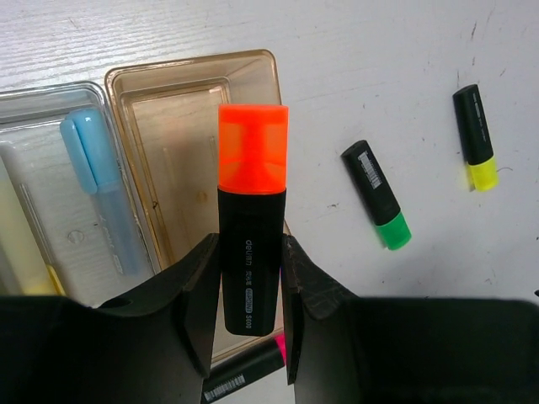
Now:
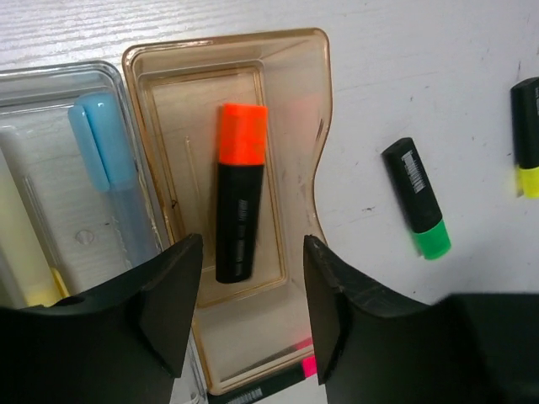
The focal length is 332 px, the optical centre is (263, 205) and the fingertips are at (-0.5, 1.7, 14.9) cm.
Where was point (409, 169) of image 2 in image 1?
[366, 168]
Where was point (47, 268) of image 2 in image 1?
[43, 265]
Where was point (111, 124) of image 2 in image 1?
[98, 135]
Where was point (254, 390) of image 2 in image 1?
[237, 377]
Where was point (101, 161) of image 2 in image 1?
[89, 167]
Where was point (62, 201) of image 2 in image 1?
[55, 205]
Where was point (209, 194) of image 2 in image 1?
[186, 195]
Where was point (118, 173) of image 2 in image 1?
[104, 178]
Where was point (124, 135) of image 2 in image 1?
[109, 144]
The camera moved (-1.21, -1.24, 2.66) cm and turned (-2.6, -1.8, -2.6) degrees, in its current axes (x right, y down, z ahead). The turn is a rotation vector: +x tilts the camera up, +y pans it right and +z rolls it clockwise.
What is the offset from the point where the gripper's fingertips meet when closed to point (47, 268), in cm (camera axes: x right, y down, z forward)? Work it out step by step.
Same point in image 1: (43, 265)
Lens distortion: small
Corrected for the turn = (43, 265) rotated by (2.6, 1.8, 2.6) degrees = (57, 239)
Parallax in y = 239 − 268 = -29 px
Pixels from centre = 239 − 205 = 34 px
Depth = (focal length × move down − pixels from centre × move ahead) ÷ parallax = (332 × (-1.24) − 34 × 2.66) ÷ (-29) = (-411.68 − 90.44) ÷ (-29) = -502.12 ÷ (-29) = 17.3 cm
Right of the camera = (x − centre x) × depth ÷ focal length = (47 − 263) × 17.3 ÷ 332 = -11.3 cm
Down from the camera = (y − centre y) × depth ÷ focal length = (268 − 205) × 17.3 ÷ 332 = 3.3 cm
From the fingertips = (right, down, depth) − fingertips = (-11.3, 3.3, 17.3) − (-0.5, 1.7, 14.9) = (-10.8, 1.6, 2.4) cm
Would closing now pinch that exact spot? no
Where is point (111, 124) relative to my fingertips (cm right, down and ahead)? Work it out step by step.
Same point in image 1: (98, 135)
Lens distortion: small
Corrected for the turn = (98, 135) rotated by (2.6, 1.8, 2.6) degrees = (113, 113)
Parallax in y = 113 − 124 = -11 px
Pixels from centre = 113 − 205 = -92 px
Depth = (focal length × move down − pixels from centre × move ahead) ÷ parallax = (332 × (-1.24) − (-92) × 2.66) ÷ (-11) = (-411.68 − (-244.72)) ÷ (-11) = -166.96 ÷ (-11) = 15.2 cm
Right of the camera = (x − centre x) × depth ÷ focal length = (111 − 263) × 15.2 ÷ 332 = -7.0 cm
Down from the camera = (y − centre y) × depth ÷ focal length = (124 − 205) × 15.2 ÷ 332 = -3.7 cm
From the fingertips = (right, down, depth) − fingertips = (-7.0, -3.7, 15.2) − (-0.5, 1.7, 14.9) = (-6.5, -5.4, 0.3) cm
Would closing now pinch that exact spot? no
